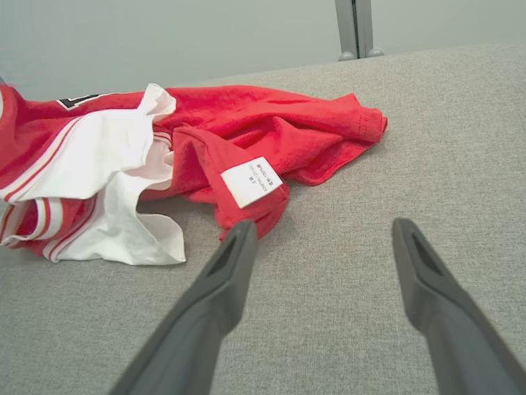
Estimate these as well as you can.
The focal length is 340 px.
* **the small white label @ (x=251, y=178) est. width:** 3.2 cm.
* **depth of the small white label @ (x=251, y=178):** 22.3 cm.
